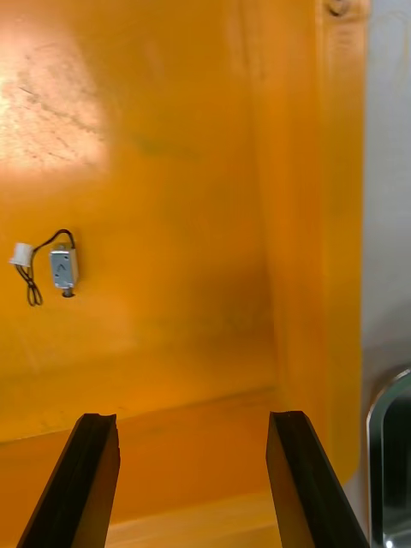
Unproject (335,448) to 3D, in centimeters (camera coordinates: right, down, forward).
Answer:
(6.9, 9.1, 16.6)

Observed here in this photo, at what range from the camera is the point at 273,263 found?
193mm

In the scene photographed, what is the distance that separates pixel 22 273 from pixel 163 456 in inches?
5.26

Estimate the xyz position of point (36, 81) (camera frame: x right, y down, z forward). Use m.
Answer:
(-0.073, -0.083, 0.151)

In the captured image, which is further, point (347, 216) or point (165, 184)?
point (165, 184)

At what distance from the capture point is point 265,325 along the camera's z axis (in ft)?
0.695

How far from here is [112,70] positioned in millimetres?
152

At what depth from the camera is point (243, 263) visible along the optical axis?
0.637ft

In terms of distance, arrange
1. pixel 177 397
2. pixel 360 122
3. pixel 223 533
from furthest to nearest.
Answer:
pixel 177 397
pixel 223 533
pixel 360 122

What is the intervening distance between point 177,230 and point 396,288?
14.6cm

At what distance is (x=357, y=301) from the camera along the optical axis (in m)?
0.137

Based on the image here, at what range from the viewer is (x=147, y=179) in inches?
6.75

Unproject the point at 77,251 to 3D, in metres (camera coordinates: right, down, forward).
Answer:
(-0.065, -0.008, 0.181)

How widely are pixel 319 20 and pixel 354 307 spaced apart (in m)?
0.103

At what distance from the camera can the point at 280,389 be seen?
0.745ft

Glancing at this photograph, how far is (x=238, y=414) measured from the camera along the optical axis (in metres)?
0.218

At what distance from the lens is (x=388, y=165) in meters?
0.185

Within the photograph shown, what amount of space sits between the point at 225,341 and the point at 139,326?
5.5 cm

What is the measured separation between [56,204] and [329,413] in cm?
16.8

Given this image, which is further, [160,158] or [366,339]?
[366,339]

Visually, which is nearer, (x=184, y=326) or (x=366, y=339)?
(x=184, y=326)

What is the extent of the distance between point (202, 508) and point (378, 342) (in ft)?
0.504

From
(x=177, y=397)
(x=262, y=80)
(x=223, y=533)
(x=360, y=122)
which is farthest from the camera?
(x=177, y=397)
